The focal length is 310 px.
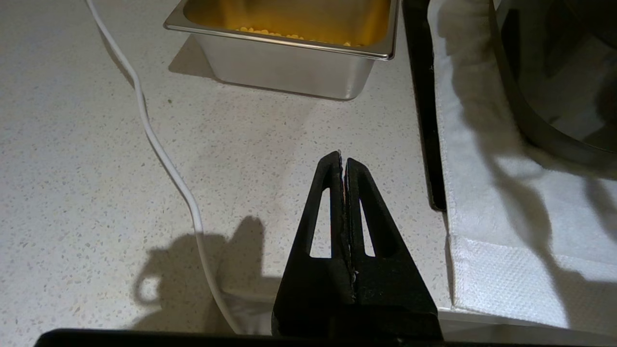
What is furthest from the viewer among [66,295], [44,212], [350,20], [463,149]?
[350,20]

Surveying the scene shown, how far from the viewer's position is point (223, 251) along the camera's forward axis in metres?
0.291

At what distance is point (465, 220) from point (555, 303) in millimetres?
101

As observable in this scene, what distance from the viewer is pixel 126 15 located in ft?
1.588

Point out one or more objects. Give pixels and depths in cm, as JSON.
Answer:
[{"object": "white cloth", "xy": [506, 250], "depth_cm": 30.5}]

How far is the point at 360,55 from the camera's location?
323 mm

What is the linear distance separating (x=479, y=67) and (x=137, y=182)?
47.4 cm

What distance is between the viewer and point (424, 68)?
18.10 inches

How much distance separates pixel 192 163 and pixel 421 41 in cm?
39.7

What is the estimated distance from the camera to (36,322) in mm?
255

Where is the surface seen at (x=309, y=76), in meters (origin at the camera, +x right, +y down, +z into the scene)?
(0.000, -0.122, 0.375)

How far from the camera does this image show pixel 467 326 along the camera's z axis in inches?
11.02

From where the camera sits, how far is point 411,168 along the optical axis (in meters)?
0.361

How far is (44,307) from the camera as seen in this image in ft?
0.855

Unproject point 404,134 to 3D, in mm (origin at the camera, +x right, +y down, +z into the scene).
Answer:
(118, -54, 389)

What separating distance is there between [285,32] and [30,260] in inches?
15.92

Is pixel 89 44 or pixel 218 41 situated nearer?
pixel 218 41

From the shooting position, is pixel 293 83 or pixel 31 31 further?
pixel 31 31
